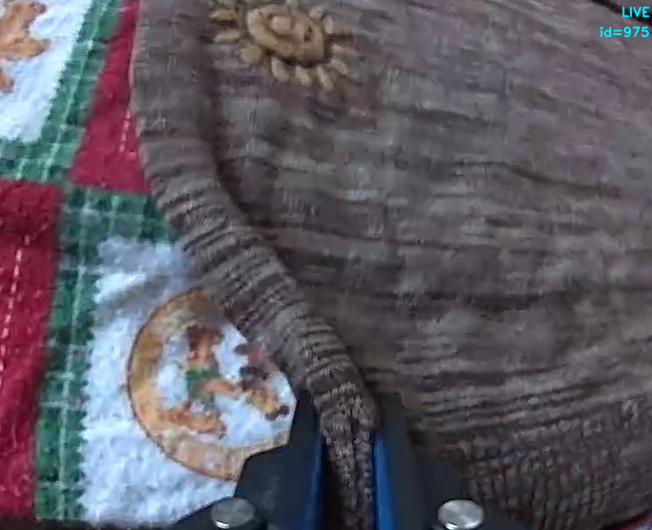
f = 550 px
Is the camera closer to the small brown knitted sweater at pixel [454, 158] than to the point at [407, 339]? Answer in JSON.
{"result": false}

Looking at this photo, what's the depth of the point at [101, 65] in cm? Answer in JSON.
{"result_cm": 14.5}

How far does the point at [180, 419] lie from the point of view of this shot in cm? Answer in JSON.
{"result_cm": 11.0}

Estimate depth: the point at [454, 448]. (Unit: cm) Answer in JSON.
{"result_cm": 12.8}

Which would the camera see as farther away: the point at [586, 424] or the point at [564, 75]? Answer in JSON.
{"result": "point at [564, 75]"}

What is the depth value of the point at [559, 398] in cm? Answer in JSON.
{"result_cm": 14.7}

